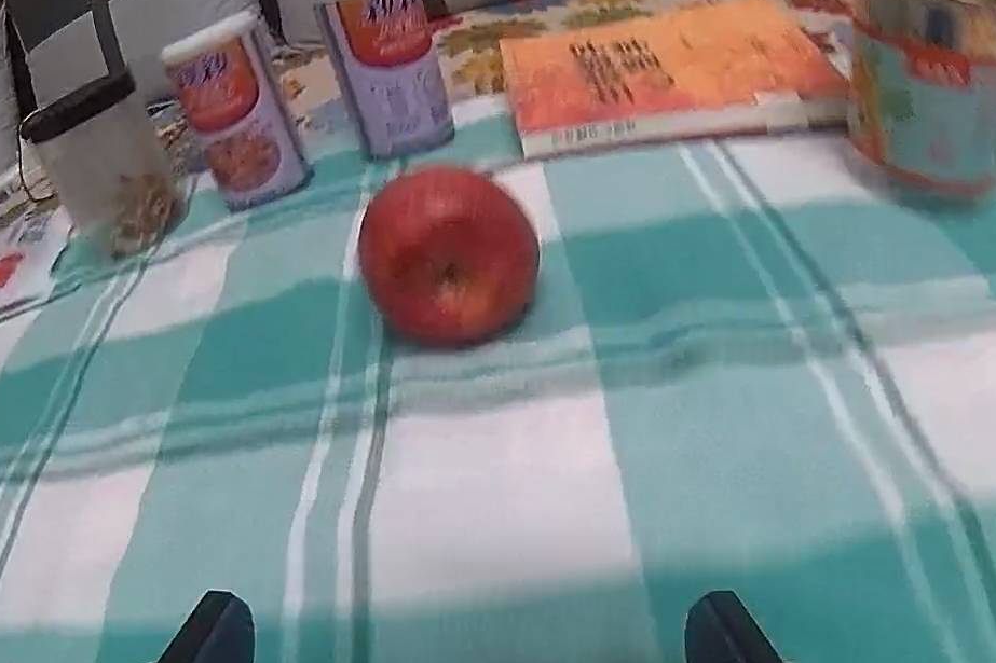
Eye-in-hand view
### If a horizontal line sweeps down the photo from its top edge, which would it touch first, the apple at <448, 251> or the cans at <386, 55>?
the cans

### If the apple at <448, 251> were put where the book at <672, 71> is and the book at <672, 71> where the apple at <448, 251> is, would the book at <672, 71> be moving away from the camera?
no

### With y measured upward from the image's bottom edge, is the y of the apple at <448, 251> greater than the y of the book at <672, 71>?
no

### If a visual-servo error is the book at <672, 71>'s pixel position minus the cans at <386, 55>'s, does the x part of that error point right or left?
right

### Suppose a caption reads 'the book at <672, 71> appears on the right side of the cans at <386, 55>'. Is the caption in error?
no

